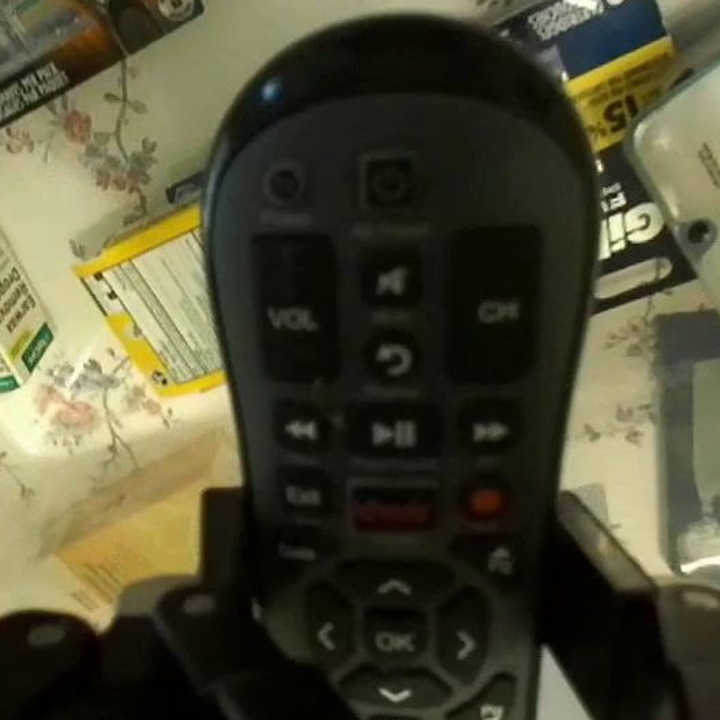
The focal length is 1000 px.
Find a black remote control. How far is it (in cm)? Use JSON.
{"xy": [400, 394], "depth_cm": 13.5}
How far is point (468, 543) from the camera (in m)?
0.15
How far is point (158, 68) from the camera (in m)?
0.42
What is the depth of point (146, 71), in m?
0.42
